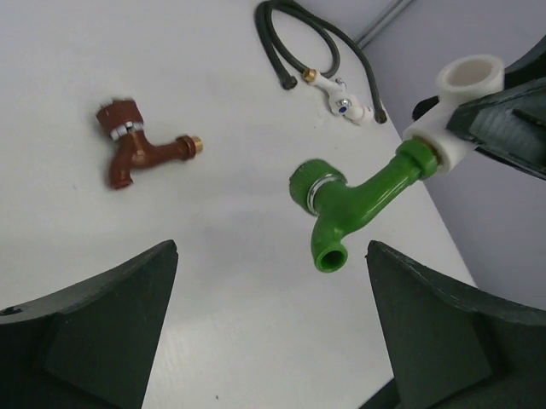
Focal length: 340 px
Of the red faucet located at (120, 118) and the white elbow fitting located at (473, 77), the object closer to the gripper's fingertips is the white elbow fitting.
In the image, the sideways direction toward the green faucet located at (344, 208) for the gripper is right.
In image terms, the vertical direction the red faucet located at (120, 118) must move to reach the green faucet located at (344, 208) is down.
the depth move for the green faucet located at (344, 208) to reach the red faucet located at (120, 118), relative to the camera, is farther
